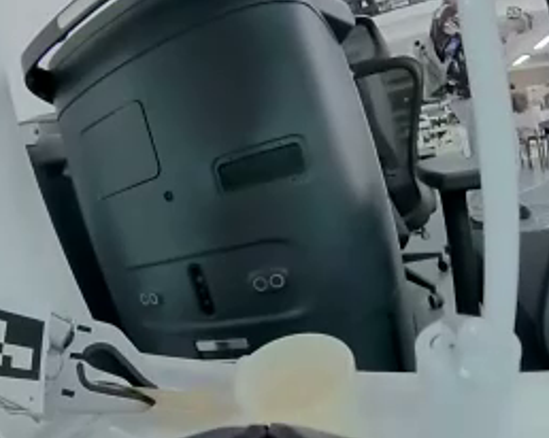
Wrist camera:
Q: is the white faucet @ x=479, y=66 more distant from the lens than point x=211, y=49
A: No.
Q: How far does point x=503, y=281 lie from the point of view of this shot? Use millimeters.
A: Around 129 mm.
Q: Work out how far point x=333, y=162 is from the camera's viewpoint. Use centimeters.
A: Around 42.8 cm.
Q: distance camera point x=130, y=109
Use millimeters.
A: Around 458 mm.
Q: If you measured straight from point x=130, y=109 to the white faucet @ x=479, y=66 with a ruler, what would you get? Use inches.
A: Around 18.4 in.
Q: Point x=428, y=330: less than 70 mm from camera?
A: No.
